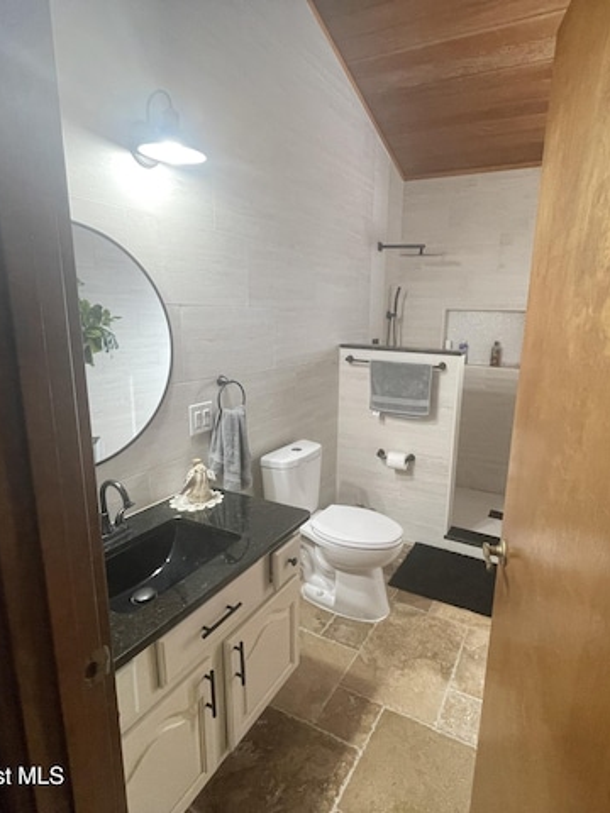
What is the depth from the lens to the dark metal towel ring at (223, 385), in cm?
181.8
